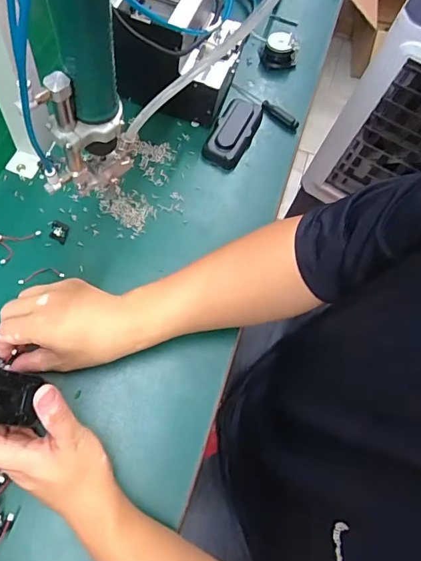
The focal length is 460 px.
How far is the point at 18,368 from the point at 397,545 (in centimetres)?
35.3

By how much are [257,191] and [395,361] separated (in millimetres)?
320

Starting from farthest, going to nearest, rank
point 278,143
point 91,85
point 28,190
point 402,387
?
point 278,143 → point 28,190 → point 402,387 → point 91,85

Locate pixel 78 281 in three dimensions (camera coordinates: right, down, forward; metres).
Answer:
(-0.140, 0.000, 0.471)

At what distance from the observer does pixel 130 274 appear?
53.6cm

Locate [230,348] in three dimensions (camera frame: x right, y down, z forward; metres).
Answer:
(0.020, 0.073, 0.523)

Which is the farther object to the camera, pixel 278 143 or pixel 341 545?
pixel 278 143

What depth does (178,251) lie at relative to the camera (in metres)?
0.552

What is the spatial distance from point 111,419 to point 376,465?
267mm

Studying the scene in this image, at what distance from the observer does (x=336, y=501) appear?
343 mm

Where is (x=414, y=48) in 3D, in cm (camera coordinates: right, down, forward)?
(28.4, -32.6, 63.9)

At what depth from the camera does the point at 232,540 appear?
560mm

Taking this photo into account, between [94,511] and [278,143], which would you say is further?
[278,143]

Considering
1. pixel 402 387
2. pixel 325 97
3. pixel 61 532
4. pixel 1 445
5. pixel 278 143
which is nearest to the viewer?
pixel 402 387

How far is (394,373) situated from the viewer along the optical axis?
1.050 feet

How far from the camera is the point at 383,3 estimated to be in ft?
5.240

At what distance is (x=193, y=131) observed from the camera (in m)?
0.609

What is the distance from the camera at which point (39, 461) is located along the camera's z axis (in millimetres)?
388

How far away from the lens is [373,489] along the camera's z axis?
310 mm

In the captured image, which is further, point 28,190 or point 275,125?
point 275,125

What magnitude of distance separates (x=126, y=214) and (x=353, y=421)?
0.341 metres

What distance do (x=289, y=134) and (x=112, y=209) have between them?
0.264 metres

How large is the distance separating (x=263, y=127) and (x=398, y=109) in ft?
0.884
